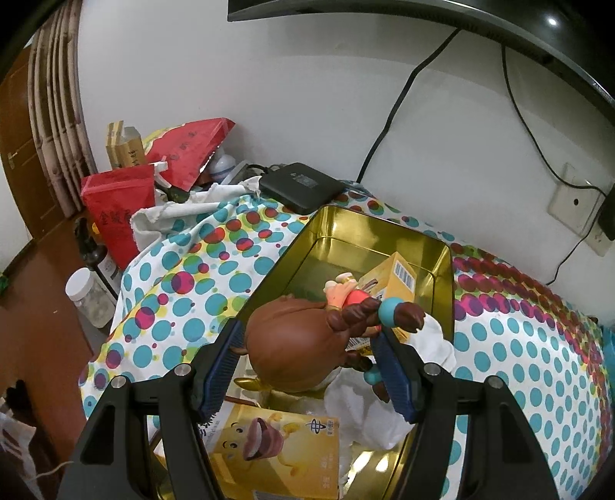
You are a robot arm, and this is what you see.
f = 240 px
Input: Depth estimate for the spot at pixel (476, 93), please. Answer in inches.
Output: The camera is 7.4in from the spot at pixel (476, 93).
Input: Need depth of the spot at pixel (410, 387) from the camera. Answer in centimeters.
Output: 6.5cm.
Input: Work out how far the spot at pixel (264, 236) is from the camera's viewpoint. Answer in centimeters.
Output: Approximately 29.6cm.
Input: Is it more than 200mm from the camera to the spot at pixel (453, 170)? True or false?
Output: true
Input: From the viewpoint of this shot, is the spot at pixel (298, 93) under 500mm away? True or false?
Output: true
